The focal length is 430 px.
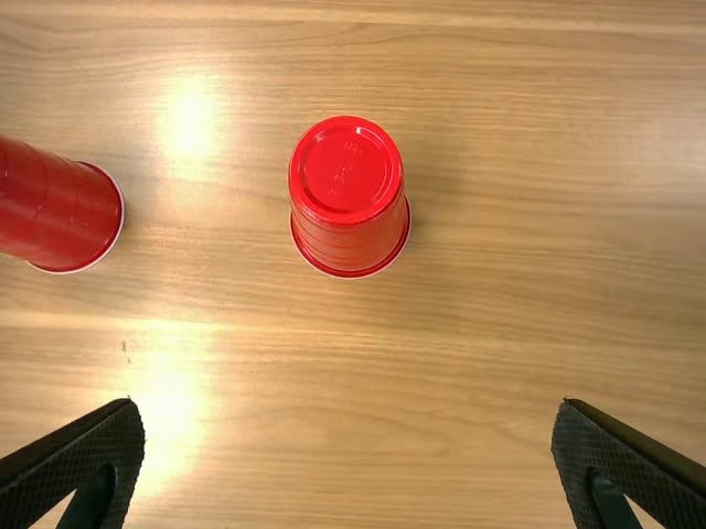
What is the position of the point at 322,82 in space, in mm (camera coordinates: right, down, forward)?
(-20, -156, 361)

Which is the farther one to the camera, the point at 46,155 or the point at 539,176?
the point at 539,176

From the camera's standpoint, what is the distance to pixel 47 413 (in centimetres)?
33.4

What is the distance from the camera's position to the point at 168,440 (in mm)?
328

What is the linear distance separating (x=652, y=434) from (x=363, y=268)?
0.818ft

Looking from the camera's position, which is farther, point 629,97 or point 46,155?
point 629,97

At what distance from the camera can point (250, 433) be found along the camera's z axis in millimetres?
327

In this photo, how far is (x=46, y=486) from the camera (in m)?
0.067

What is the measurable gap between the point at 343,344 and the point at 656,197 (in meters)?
0.276

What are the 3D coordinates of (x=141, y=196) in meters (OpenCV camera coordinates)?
(-0.170, -0.058, 0.354)

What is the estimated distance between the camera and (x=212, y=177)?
354mm

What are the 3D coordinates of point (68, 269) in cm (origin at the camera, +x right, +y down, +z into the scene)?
(-22.5, 0.2, 34.5)

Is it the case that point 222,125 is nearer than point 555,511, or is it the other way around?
point 555,511

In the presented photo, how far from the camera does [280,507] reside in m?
0.319

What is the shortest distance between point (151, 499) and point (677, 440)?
398 millimetres

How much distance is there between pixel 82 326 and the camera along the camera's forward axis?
0.342m

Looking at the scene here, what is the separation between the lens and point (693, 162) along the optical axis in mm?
342

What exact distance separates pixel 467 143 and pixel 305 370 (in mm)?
225

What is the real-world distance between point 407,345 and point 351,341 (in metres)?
0.044

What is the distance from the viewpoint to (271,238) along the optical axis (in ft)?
1.134

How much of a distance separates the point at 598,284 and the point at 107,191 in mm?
396
